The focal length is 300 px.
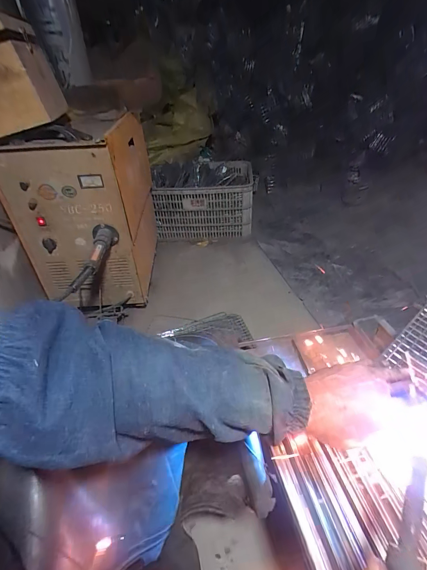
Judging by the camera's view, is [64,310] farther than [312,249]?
No

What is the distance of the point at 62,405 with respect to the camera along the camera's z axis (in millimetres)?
246

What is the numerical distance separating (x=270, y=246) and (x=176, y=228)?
21.59 inches

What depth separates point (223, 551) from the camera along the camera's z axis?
66.4 cm

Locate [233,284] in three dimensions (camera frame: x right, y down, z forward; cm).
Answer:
(10.8, -0.1, 161.4)

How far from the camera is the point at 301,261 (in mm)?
1555

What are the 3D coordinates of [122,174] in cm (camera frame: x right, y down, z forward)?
(-28.9, -35.1, 96.7)

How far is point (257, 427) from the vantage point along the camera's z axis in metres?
0.304

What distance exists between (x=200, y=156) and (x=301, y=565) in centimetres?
227.0

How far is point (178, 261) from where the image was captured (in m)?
1.746

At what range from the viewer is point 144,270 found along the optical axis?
1.256 m

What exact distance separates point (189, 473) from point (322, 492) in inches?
7.17

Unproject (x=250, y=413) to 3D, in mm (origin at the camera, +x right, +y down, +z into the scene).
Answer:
(36, 126, 298)

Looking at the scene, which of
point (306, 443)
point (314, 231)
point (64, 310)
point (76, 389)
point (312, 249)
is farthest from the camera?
point (314, 231)

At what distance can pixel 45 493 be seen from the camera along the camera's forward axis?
34.5 cm

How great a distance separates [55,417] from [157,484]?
239mm

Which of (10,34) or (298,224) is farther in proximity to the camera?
(298,224)

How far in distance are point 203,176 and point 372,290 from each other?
122.4cm

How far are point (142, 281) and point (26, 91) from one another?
678 mm

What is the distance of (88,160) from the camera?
88.6 centimetres

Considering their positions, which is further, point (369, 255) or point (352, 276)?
point (369, 255)

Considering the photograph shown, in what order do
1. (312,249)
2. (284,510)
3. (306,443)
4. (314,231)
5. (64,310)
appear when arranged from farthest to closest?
(314,231), (312,249), (284,510), (306,443), (64,310)

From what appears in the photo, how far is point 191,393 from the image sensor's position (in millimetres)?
286
